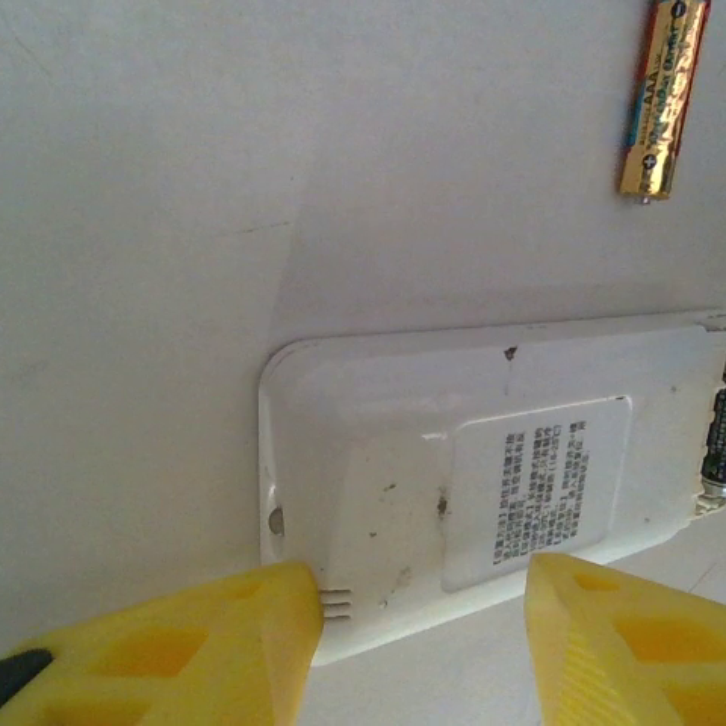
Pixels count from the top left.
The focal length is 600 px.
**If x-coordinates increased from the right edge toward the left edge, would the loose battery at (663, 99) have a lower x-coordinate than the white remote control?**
yes

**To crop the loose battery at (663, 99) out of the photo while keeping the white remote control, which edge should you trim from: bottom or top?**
top

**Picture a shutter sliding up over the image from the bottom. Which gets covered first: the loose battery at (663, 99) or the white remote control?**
the white remote control

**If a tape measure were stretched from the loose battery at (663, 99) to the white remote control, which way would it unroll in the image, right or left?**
left

